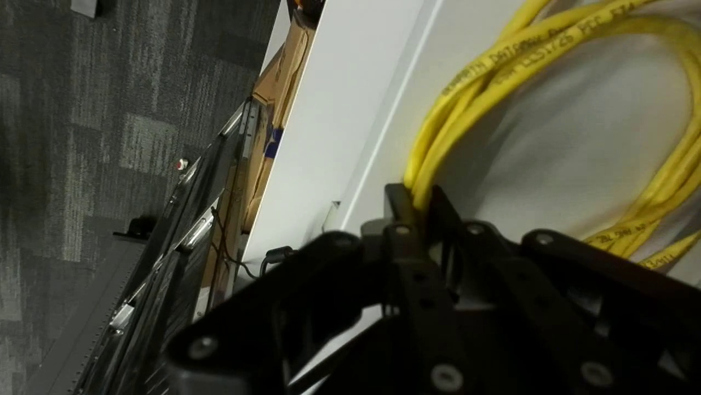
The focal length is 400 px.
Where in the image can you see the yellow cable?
[493, 66]

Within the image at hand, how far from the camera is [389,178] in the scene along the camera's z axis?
17.9 cm

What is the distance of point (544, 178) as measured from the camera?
0.19 m

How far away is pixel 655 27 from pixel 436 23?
0.281 ft

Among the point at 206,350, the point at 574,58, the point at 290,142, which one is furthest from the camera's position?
the point at 290,142

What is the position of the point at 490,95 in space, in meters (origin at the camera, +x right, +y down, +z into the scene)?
(0.049, -0.037, 0.143)

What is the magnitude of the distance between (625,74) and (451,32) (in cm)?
8.2

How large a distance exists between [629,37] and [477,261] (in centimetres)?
13.1

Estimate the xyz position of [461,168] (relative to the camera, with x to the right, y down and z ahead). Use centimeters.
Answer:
(4.9, -1.4, 18.1)

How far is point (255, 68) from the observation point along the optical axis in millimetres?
1497

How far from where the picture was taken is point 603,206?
0.666ft

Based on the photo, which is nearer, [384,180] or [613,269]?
[613,269]

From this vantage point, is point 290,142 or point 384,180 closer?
point 384,180

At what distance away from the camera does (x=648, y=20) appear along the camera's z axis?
6.05 inches

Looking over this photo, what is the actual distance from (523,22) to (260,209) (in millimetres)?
472

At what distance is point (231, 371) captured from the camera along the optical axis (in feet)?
0.27

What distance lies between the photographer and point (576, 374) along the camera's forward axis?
6.8 cm

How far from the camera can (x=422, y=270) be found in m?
0.10
